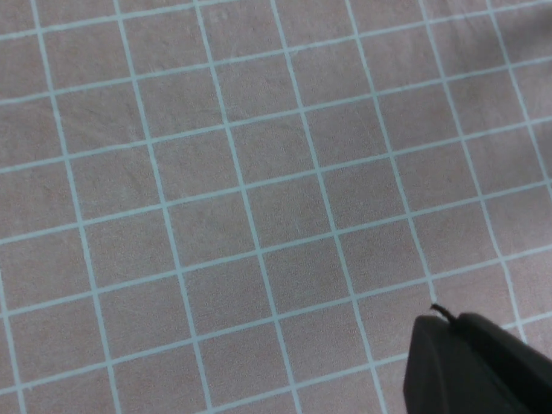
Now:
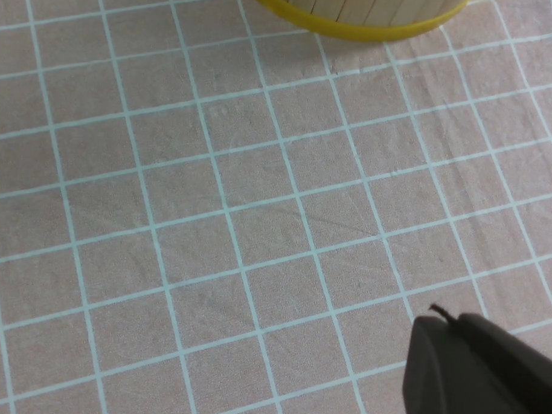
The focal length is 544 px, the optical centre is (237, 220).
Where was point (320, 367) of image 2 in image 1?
[320, 287]
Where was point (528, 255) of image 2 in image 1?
[540, 177]
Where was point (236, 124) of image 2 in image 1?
[238, 31]
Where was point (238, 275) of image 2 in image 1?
[238, 193]
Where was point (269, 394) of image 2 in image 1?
[268, 313]
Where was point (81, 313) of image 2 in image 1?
[75, 230]
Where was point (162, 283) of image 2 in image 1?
[159, 200]
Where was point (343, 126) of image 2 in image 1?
[353, 35]
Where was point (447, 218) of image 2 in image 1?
[458, 136]
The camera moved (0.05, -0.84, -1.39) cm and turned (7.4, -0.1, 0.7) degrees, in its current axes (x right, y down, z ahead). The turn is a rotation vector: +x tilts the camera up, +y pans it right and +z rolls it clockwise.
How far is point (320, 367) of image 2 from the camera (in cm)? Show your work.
Match in image 1: (320, 287)
Lens distortion: small
Without the rotation = (320, 287) rotated by (-7.4, 0.1, -0.7) degrees = (324, 359)
Parallax in y = 359 − 367 = -8 px, too small to triangulate
Depth by eye ≈ 32.6 cm
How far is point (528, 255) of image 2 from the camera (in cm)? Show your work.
Match in image 1: (540, 177)
Lens distortion: small
Without the rotation = (540, 177) rotated by (-7.4, 0.1, -0.7) degrees = (540, 244)
Parallax in x = 540 − 528 = 12 px
Pixels from centre = 540 − 237 = 303 px
Depth = (focal length × move right − pixels from centre × move ahead) ÷ parallax = (544 × 0.05 − 303 × (-1.39)) ÷ 12 = (27.2 − (-421.17)) ÷ 12 = 448.37 ÷ 12 = 37.4 cm
